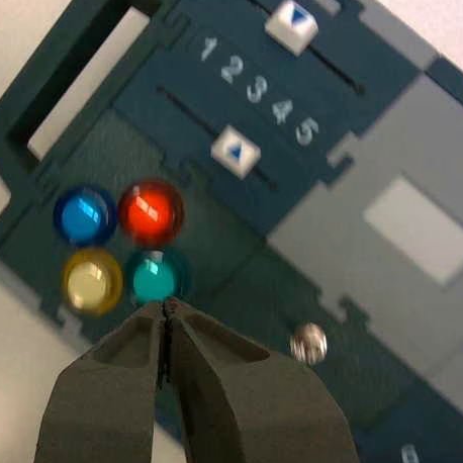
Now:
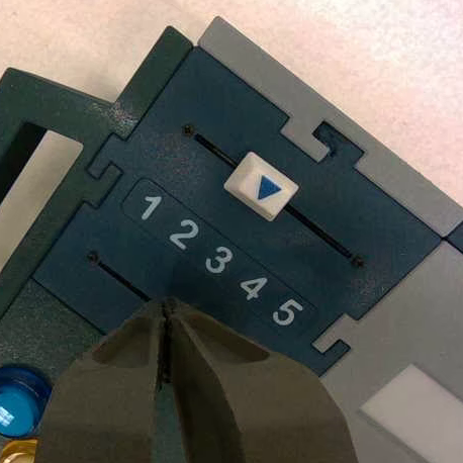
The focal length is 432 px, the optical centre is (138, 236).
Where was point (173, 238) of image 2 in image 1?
[224, 71]
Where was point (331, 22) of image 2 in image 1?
out of view
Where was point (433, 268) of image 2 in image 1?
[415, 95]
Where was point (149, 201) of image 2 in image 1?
[207, 42]
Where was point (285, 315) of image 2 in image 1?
[305, 131]
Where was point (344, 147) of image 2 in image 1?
[350, 3]
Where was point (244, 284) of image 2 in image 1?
[275, 106]
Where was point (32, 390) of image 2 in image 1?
[100, 200]
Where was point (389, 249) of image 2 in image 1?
[383, 79]
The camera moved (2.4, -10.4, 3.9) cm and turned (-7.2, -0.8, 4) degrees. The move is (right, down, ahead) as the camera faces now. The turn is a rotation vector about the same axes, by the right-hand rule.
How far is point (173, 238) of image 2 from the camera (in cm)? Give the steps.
Match in image 1: (224, 71)
Lens distortion: small
Without the rotation = (224, 71) rotated by (7.2, 0.8, -4) degrees = (221, -2)
Disparity in y = -2 - 238 = -240 px
Pixels from centre = -2 - 236 = -238 px
Depth = (focal length · move down - pixels from centre · move ahead) / disparity = (432 · (-10.4) - (-238) · 3.9) / (-240) = (-4492.8 - (-928.2)) / (-240) = -3564.6 / (-240) = 14.9 cm
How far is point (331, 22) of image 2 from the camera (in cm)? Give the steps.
Match in image 1: out of view, so can't triangulate
Estimated depth ≈ 20.1 cm
